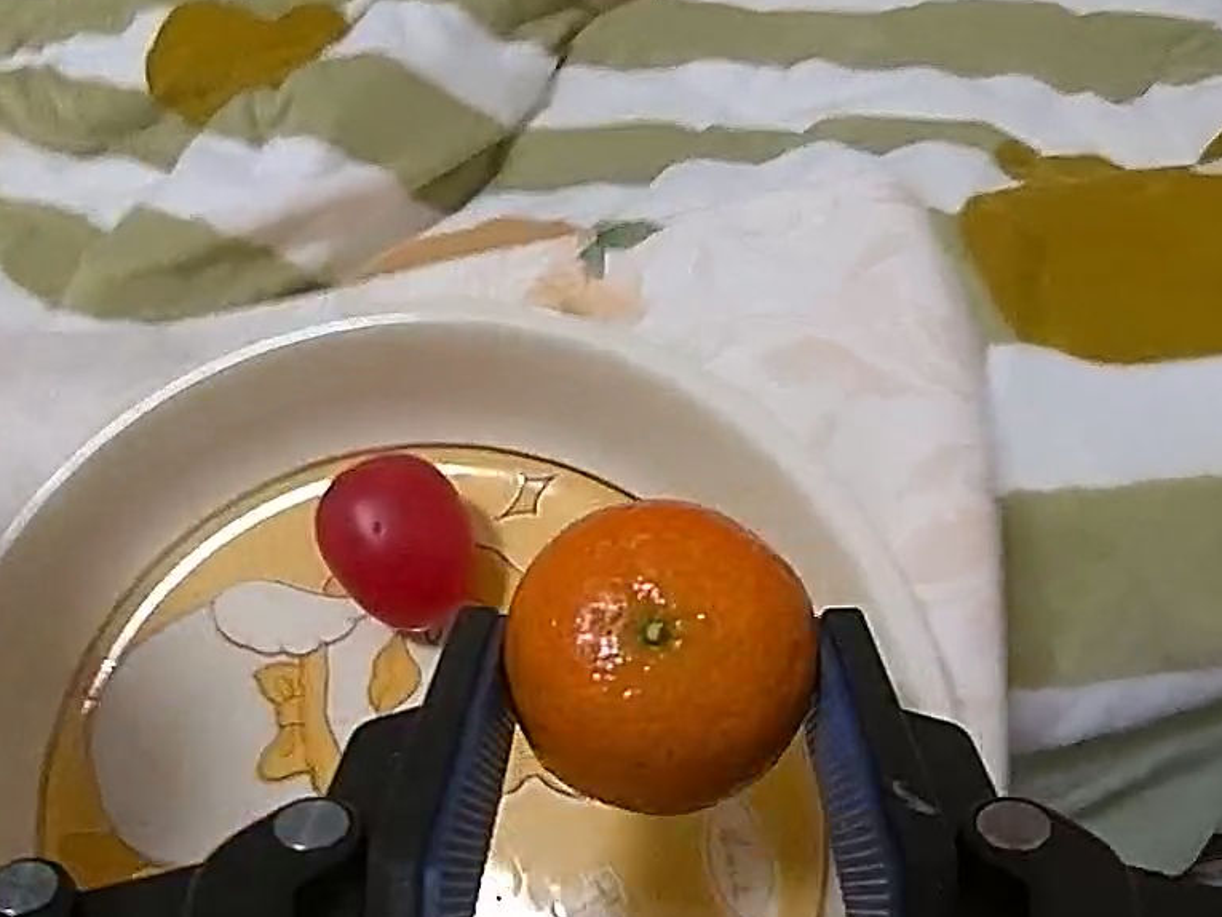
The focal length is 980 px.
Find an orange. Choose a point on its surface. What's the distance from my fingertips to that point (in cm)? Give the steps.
Where the fingertips would meet: at (660, 664), depth ≈ 12.9 cm
Orange: at (663, 639), depth ≈ 10.2 cm
Forward = object depth − fingertip depth = 10.2 − 12.9 = -2.7 cm
Right of the fingertips ≈ 0.0 cm
Down from the fingertips ≈ -1.0 cm
Total distance = √(forward² + right² + down²) = √((-2.7)² + 0.0² + (-1.0)²) = 2.9 cm
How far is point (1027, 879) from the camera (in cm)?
6.7
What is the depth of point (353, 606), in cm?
19.4
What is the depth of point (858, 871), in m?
0.083
